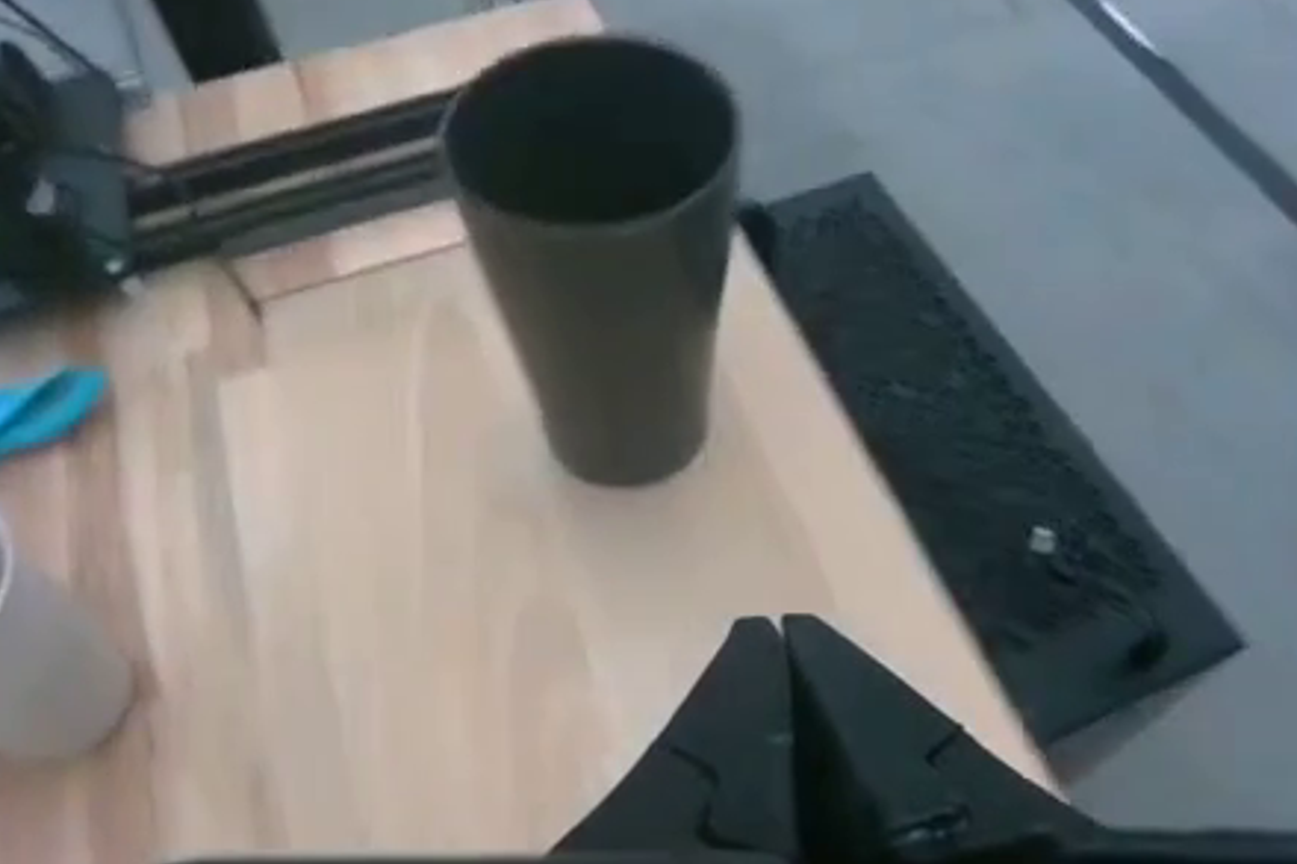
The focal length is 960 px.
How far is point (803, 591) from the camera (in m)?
0.32
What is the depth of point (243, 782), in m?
0.44
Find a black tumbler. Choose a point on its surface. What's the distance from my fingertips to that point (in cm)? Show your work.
Where the fingertips would meet: at (765, 652), depth ≈ 10.9 cm
Black tumbler: at (593, 128), depth ≈ 27.6 cm
Forward = object depth - fingertip depth = 27.6 - 10.9 = 16.7 cm
Right of the fingertips ≈ -3.3 cm
Down from the fingertips ≈ -12.3 cm
Straight-line distance = √(forward² + right² + down²) = √(16.7² + (-3.3)² + (-12.3)²) = 21.0 cm
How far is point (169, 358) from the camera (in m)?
0.57
